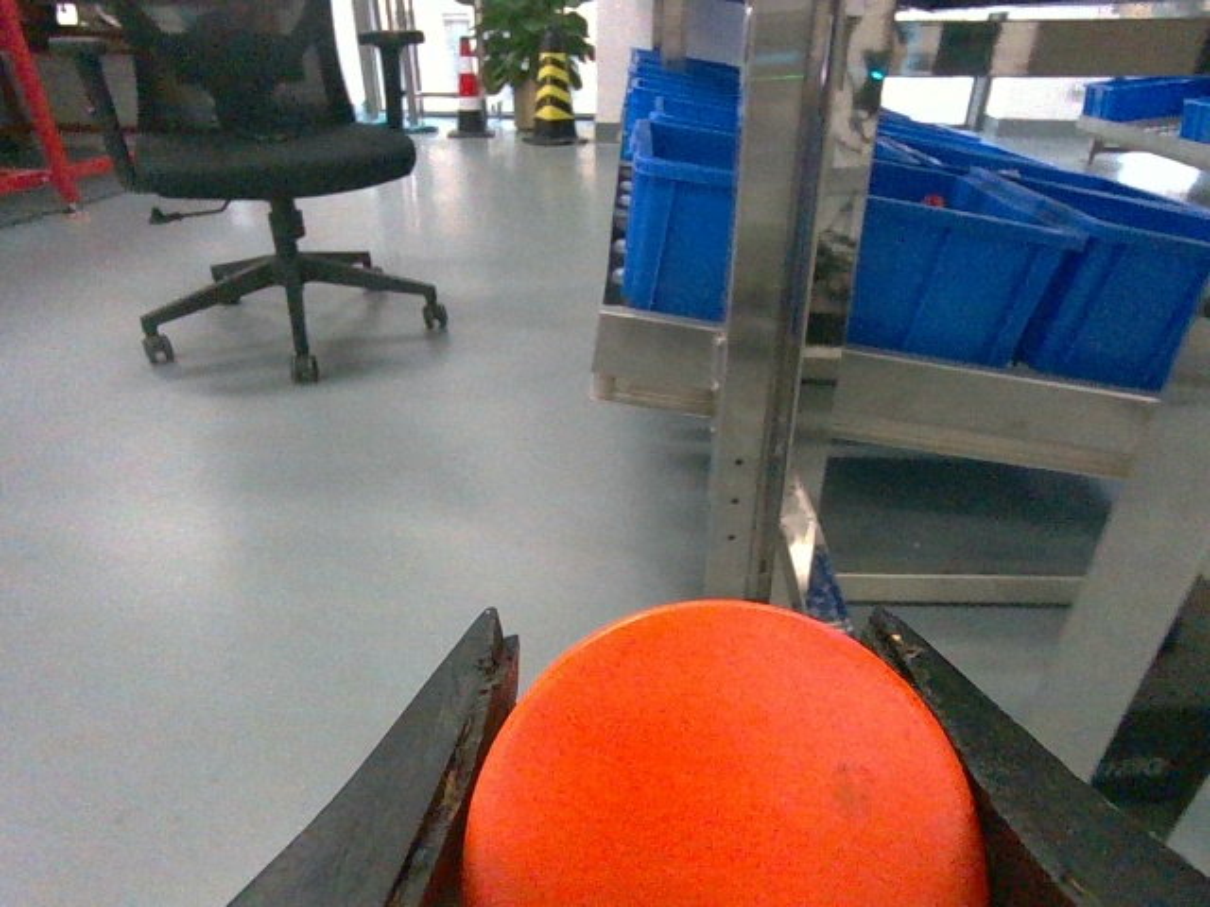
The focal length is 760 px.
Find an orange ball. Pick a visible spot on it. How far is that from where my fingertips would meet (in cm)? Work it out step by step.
Where the fingertips would meet: at (688, 641), depth ≈ 10.0 cm
Orange ball: at (721, 754), depth ≈ 6.6 cm
Forward = object depth − fingertip depth = 6.6 − 10.0 = -3.4 cm
Right of the fingertips ≈ 0.0 cm
Down from the fingertips ≈ 0.2 cm
Distance = √(forward² + right² + down²) = √((-3.4)² + 0.0² + 0.2²) = 3.4 cm
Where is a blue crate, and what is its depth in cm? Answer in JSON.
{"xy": [951, 282], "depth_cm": 81.8}
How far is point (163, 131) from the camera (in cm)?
154.8
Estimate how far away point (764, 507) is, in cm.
84.4
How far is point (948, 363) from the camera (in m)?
0.829
